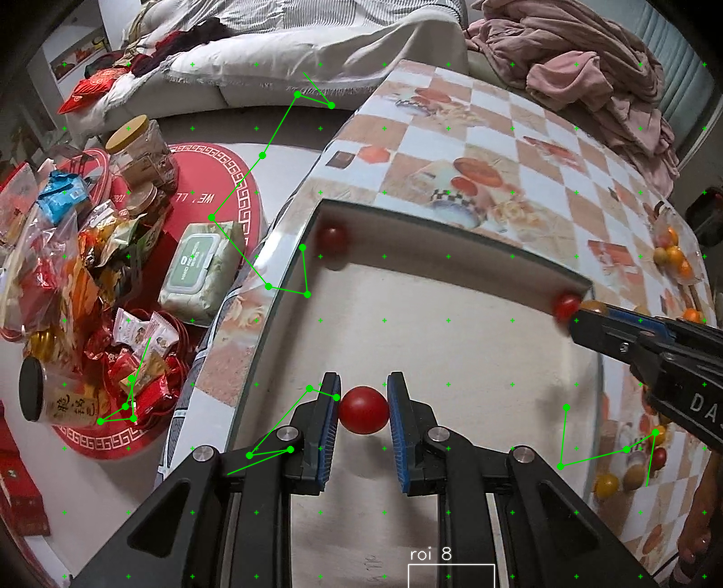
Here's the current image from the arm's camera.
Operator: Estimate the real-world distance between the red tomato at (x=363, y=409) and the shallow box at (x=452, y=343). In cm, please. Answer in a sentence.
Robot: The distance from the red tomato at (x=363, y=409) to the shallow box at (x=452, y=343) is 8.5 cm.
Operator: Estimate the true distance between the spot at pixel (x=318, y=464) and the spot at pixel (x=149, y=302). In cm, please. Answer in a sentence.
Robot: The real-world distance between the spot at pixel (x=318, y=464) and the spot at pixel (x=149, y=302) is approximately 40.4 cm.
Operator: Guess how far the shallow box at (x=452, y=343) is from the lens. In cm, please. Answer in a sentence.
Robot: The distance from the camera to the shallow box at (x=452, y=343) is 16.9 cm.
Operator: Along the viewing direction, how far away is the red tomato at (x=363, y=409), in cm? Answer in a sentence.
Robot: From the lens, the red tomato at (x=363, y=409) is about 10.8 cm away.
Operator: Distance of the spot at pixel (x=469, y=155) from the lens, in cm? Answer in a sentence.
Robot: In camera coordinates, the spot at pixel (x=469, y=155) has a depth of 24.8 cm.
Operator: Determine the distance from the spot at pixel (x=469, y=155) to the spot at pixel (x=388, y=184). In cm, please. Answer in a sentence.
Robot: The Euclidean distance from the spot at pixel (x=469, y=155) to the spot at pixel (x=388, y=184) measures 10.9 cm.
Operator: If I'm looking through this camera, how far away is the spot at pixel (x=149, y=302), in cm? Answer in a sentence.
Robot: The spot at pixel (x=149, y=302) has a depth from the camera of 32.7 cm.
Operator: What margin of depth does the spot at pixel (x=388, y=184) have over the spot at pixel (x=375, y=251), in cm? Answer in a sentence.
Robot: The additional distance from the camera to the spot at pixel (x=388, y=184), beyond the spot at pixel (x=375, y=251), is 3.0 cm.
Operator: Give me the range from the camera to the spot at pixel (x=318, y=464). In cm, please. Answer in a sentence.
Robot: Relative to the camera, the spot at pixel (x=318, y=464) sits at a depth of 7.1 cm.
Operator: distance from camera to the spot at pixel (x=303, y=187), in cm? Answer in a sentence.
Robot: Along the camera's viewing axis, the spot at pixel (x=303, y=187) is 21.7 cm out.
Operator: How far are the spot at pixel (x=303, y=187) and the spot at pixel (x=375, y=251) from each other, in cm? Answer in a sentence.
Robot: The 3D distance between the spot at pixel (x=303, y=187) and the spot at pixel (x=375, y=251) comes to 9.0 cm.
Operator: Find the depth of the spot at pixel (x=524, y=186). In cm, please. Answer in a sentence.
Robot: The distance between the lens and the spot at pixel (x=524, y=186) is 23.7 cm.
